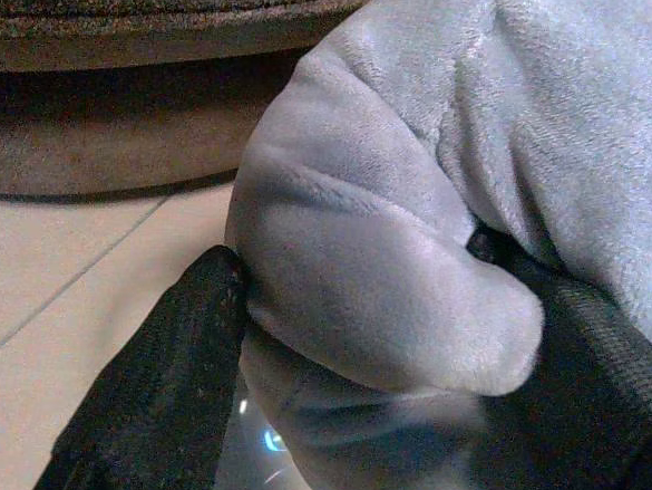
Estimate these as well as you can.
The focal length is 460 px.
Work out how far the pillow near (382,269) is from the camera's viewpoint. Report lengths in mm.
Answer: 72
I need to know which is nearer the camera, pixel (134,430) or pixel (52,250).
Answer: pixel (134,430)
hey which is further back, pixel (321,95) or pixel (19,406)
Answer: pixel (19,406)
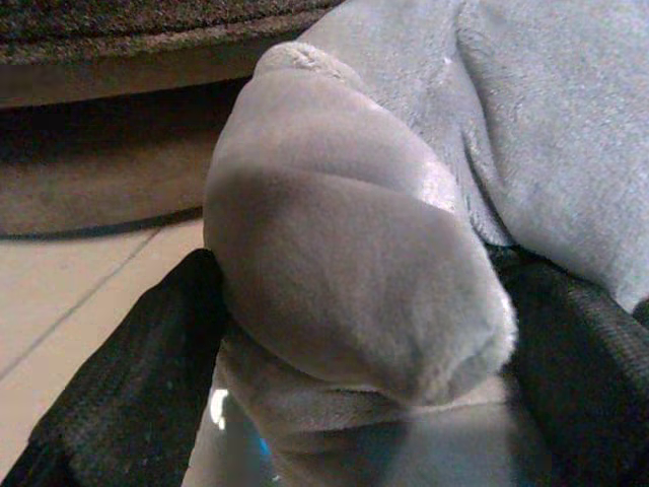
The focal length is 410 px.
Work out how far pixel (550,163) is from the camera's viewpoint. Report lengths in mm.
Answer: 74
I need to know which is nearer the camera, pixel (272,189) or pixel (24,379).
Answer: pixel (272,189)
